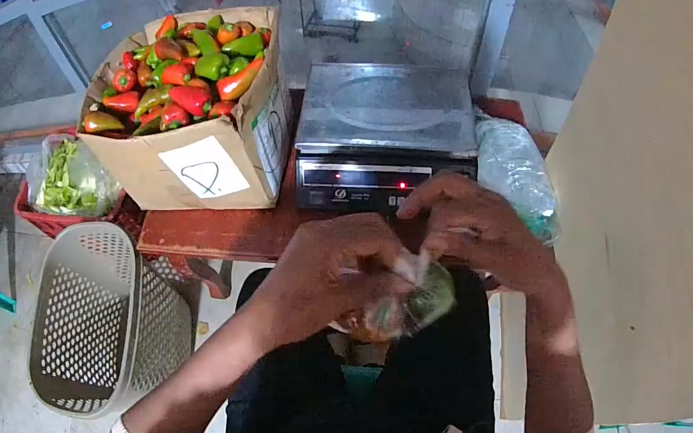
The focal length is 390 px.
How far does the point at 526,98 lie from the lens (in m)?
1.321

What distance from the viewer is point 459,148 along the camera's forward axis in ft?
2.248

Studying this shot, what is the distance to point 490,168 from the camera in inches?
28.76

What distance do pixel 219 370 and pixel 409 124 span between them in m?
0.566

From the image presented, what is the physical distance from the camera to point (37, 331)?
26.38 inches

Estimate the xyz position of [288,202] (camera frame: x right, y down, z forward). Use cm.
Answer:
(-11.5, -2.8, 76.3)

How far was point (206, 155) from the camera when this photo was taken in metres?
0.581

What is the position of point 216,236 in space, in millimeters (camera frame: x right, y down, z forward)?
(-259, 40, 738)

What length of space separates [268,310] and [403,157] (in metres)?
0.499

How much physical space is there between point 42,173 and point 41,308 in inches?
21.71

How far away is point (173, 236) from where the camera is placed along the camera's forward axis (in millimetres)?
734

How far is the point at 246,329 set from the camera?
263 mm

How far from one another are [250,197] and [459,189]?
0.488 meters

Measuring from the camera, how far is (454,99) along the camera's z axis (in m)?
0.728

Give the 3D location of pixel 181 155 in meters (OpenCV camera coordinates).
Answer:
(-0.260, -0.096, 0.563)

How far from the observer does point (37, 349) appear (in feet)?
2.145
